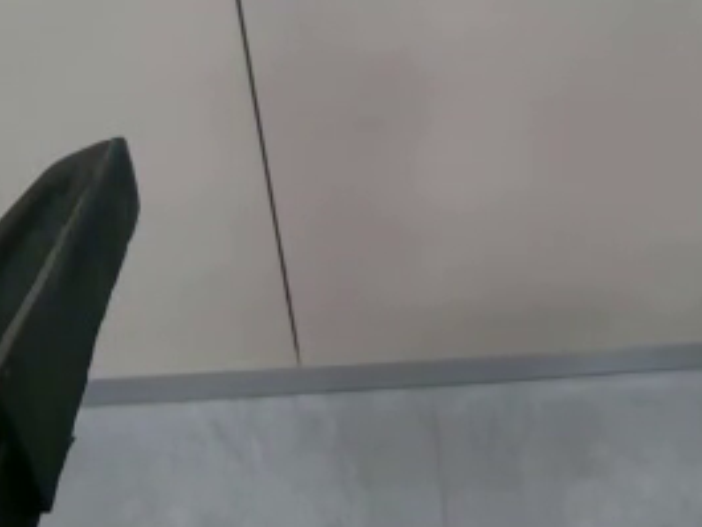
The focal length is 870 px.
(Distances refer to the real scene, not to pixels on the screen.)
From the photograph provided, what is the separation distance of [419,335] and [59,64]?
454 mm

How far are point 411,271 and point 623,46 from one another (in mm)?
298

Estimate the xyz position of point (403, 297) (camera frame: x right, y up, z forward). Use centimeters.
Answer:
(5.4, -3.3, 86.4)

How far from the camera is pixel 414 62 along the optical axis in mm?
651

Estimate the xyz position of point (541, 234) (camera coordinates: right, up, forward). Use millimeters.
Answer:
(180, 28, 806)

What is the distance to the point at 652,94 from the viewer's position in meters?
0.682

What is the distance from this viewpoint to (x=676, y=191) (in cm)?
76.7

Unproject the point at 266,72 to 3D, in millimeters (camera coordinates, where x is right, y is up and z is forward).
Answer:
(-63, 143, 645)

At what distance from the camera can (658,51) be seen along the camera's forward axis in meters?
0.650

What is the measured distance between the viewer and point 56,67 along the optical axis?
2.094 feet

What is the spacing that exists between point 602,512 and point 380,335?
29.8cm

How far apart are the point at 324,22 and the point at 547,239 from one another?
1.054 feet

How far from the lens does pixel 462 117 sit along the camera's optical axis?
2.270ft

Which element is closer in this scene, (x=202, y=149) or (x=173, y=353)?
(x=202, y=149)

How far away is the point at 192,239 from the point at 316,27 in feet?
0.835

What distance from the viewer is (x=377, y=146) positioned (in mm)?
712

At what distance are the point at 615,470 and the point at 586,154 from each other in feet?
1.247

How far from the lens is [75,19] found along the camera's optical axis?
60.5 centimetres

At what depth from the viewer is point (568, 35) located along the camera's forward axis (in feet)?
2.094
